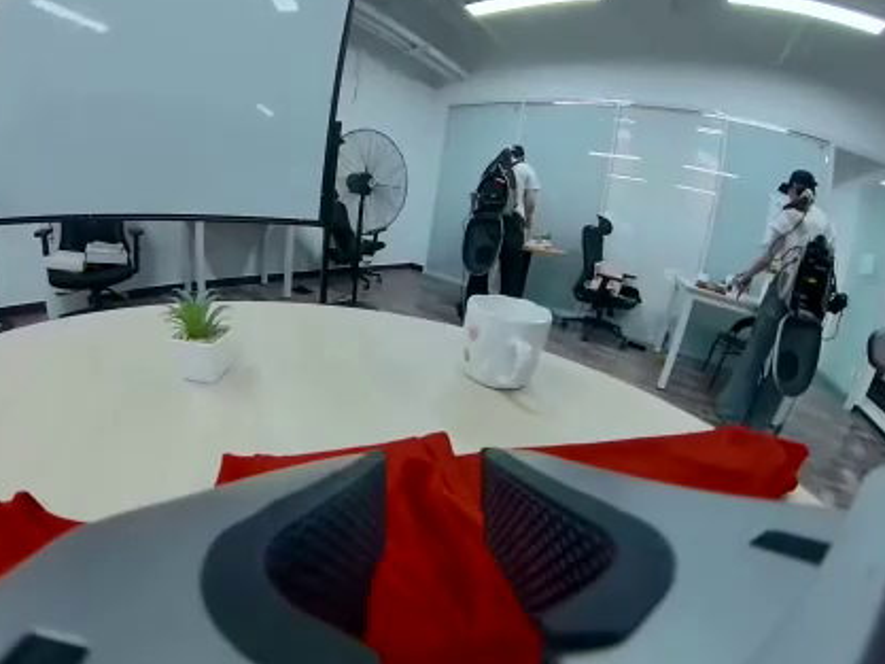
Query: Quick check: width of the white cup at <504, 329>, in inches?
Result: 3.3 inches
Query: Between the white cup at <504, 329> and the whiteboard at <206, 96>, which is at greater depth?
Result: the whiteboard
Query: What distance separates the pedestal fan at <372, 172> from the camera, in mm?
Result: 2314 millimetres
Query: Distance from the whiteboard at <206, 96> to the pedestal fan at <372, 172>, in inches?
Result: 66.2 inches
